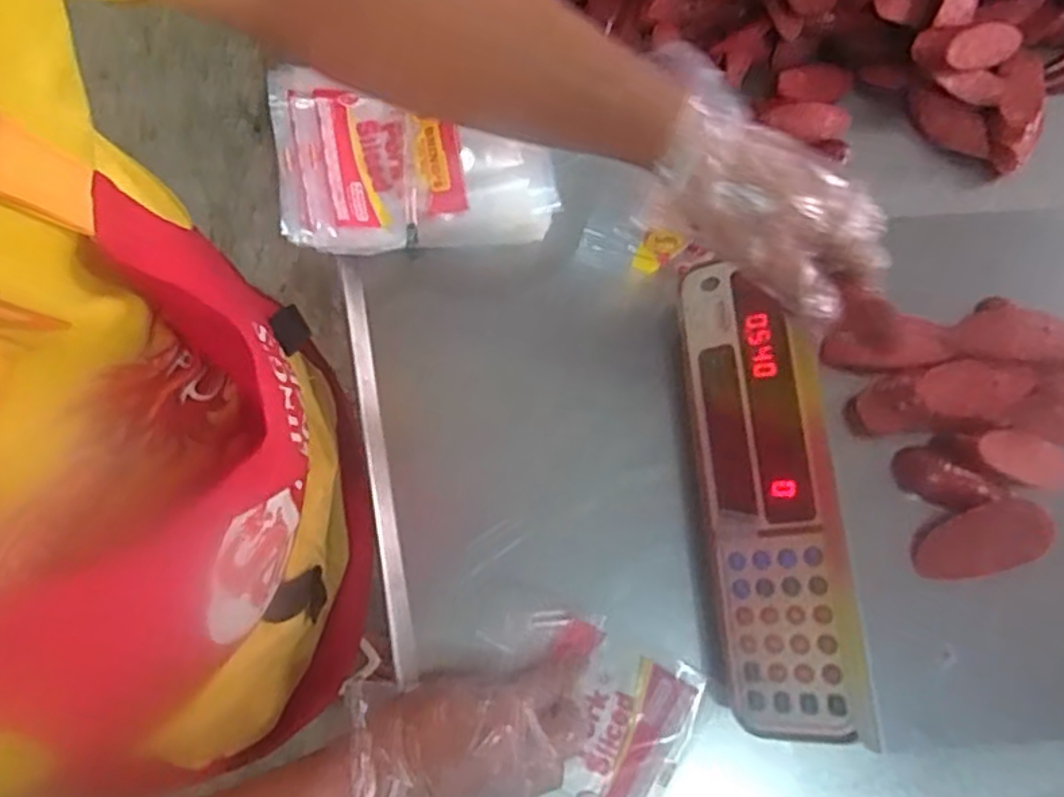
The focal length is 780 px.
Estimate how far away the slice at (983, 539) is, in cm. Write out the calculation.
Edges: (912, 565), (1053, 520)
Physical size: about 9.3 cm
Apparent size = sqrt((1053 - 912)^2 + (565 - 520)^2) = 148 px
Distance = focal length * physical size / apparent size = 780 * 9.3 / 148 = 49.0 cm
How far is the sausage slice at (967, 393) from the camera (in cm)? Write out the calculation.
Edges: (913, 387), (1031, 392)
Physical size: about 7.7 cm
Apparent size = sqrt((1031 - 913)^2 + (392 - 387)^2) = 118 px
Distance = focal length * physical size / apparent size = 780 * 7.7 / 118 = 50.9 cm
